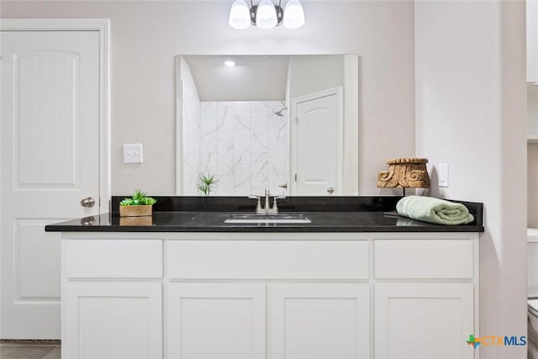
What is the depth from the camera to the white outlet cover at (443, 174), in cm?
173.7
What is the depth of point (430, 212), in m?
1.446
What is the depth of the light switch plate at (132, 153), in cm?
201.6
